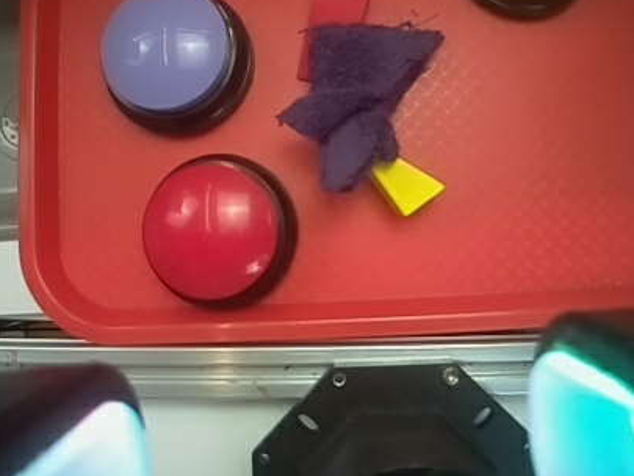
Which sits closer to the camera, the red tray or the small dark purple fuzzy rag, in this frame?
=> small dark purple fuzzy rag
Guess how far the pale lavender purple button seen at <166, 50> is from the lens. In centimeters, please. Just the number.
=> 27.2
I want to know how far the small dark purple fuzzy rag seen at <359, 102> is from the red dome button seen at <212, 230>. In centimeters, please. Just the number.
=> 9.9
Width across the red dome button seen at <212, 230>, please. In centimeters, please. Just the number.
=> 8.0
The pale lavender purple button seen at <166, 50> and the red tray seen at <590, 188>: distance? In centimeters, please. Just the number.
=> 25.2
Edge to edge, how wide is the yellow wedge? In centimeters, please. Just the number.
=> 2.3
